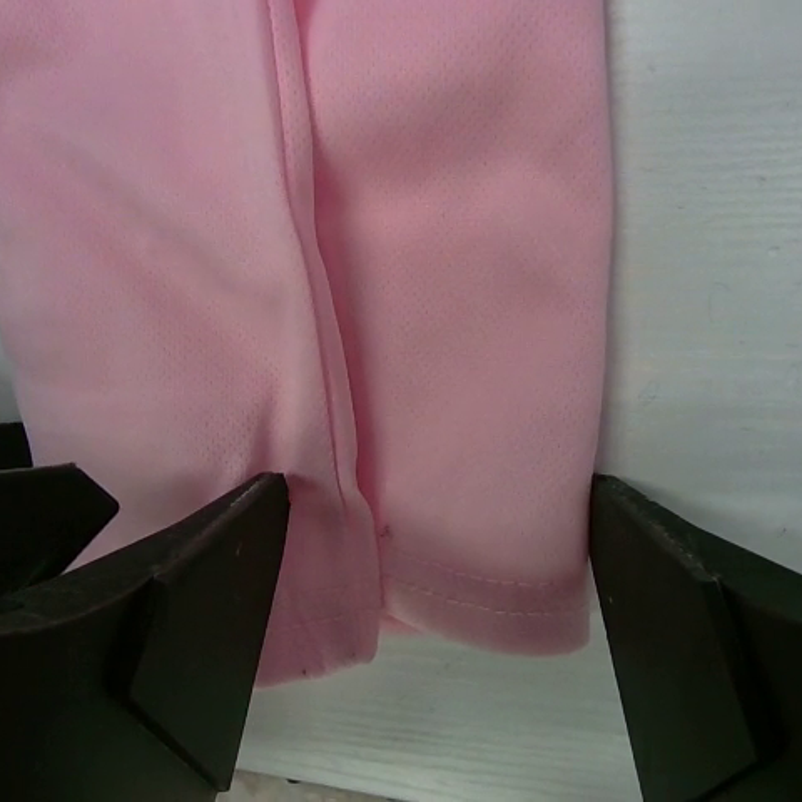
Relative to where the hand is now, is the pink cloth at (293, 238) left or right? I'm going with left.
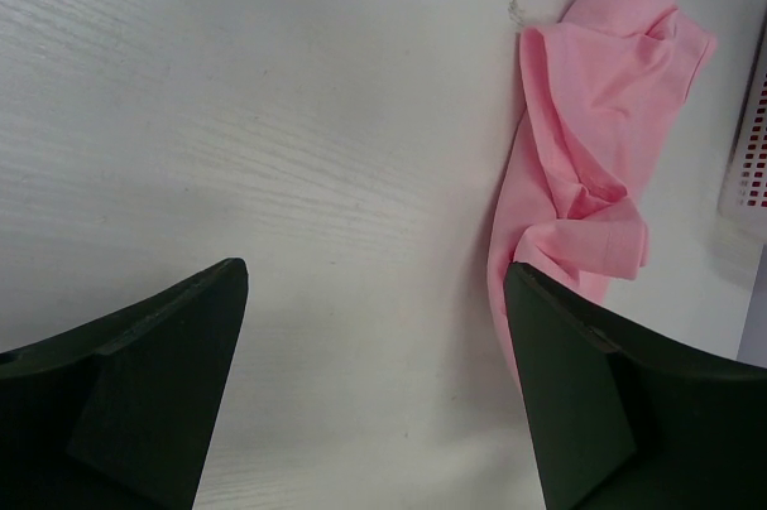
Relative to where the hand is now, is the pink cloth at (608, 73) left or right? I'm going with right.
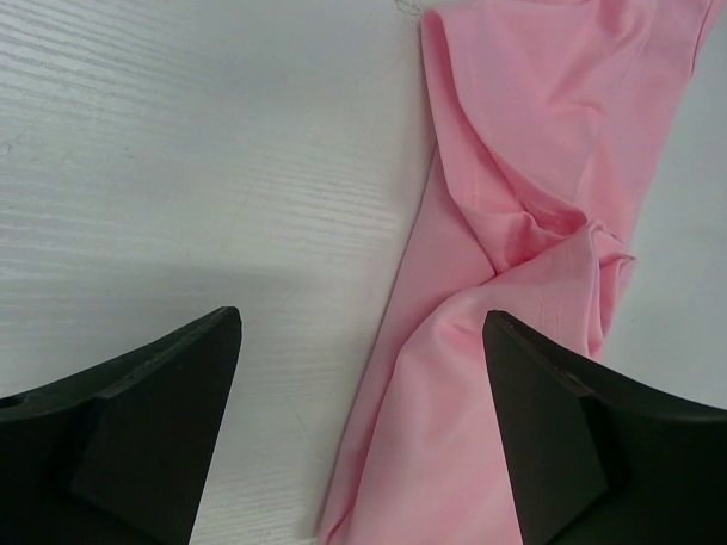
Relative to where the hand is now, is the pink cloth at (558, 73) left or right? I'm going with right.
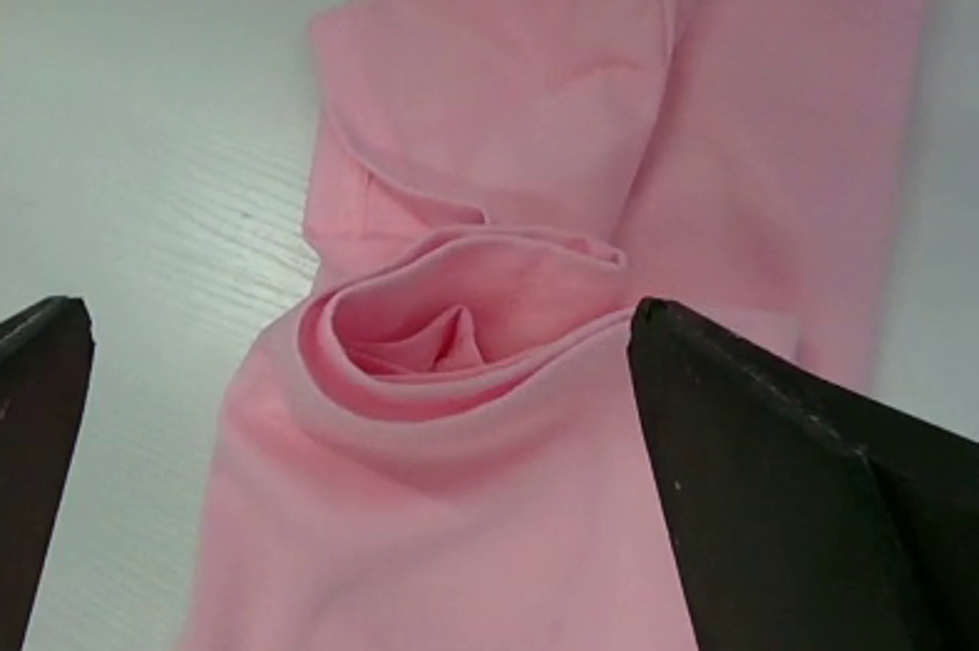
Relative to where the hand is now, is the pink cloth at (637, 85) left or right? I'm going with right.
